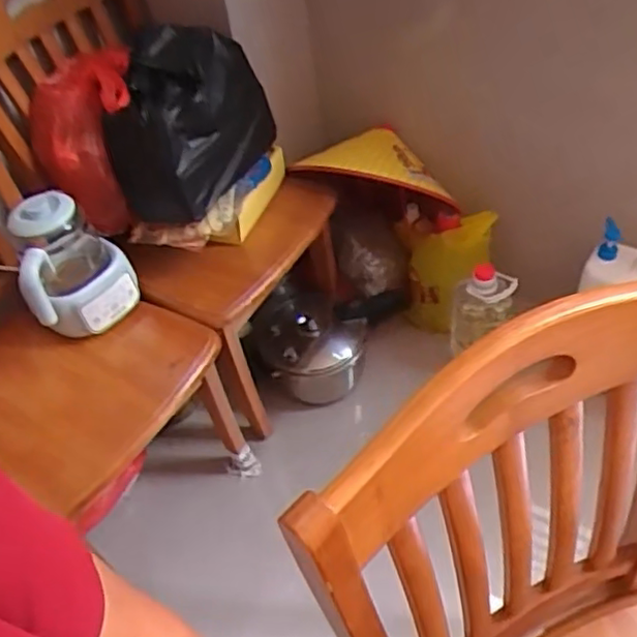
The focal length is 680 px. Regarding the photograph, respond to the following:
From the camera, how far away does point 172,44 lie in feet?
3.788

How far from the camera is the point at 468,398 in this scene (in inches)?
18.78

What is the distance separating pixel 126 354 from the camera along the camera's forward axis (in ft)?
3.846

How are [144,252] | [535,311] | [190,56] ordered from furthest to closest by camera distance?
[144,252], [190,56], [535,311]

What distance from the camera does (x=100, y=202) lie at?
1232mm

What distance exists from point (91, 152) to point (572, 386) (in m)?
0.950

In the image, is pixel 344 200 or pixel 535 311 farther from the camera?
pixel 344 200

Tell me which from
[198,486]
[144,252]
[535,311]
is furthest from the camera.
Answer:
[198,486]

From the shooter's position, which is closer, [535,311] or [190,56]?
[535,311]

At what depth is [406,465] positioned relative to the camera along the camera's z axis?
18.12 inches

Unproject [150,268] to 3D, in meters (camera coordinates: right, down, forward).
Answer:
(-0.321, -0.096, 1.291)

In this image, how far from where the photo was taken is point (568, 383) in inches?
21.42

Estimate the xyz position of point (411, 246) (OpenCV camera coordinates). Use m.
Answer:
(0.214, -0.166, 1.559)

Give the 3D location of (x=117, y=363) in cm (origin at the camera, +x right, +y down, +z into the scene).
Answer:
(-34.5, 7.7, 115.9)

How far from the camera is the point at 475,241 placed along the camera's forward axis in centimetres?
148.5

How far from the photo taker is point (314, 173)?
1459 millimetres

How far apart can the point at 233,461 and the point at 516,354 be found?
1.055 meters

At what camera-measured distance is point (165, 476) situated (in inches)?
57.86

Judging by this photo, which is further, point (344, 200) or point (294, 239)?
point (344, 200)

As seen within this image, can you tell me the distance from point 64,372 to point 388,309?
0.769m

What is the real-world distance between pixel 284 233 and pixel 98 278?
396 mm

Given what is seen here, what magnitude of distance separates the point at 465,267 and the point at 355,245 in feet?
0.843

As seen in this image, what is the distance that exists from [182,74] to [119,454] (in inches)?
25.31
